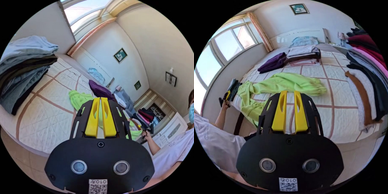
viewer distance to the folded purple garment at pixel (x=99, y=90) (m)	0.7
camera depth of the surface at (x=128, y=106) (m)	3.7
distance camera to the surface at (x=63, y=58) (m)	0.9
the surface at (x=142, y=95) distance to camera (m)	4.1
